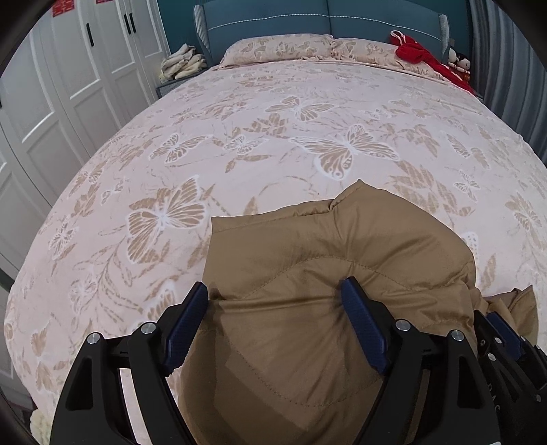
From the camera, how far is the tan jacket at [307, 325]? Somewhere near 10.3 cm.
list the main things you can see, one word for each Bed, jacket, pillows, wardrobe, curtain, gripper
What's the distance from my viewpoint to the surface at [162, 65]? Its depth is about 114.4 cm.
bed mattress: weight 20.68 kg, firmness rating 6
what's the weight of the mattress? 20.68 kg
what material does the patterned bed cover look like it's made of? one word Fabric
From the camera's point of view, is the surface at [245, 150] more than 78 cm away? no
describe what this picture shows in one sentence A robot gripper with dark fingers is over a shiny brown garment on a bed with a butterfly-patterned cover, with pillows and a headboard at the far end and white wardrobe doors on the left.
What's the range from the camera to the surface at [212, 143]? Around 34.4 cm.
